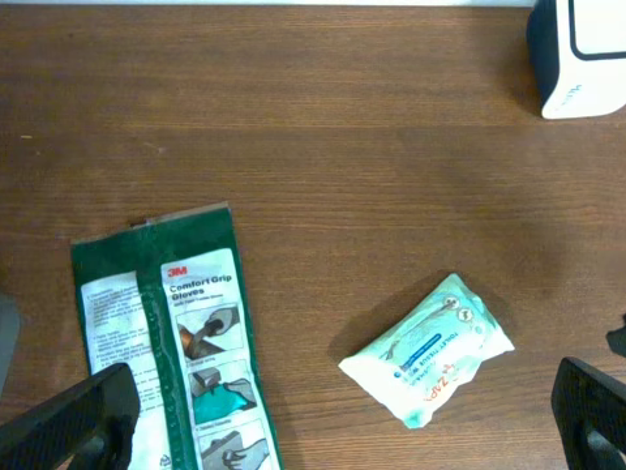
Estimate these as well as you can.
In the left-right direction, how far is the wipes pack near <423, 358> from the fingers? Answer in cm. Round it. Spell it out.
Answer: Right by six centimetres.
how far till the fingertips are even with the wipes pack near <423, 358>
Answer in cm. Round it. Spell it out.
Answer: Nineteen centimetres.
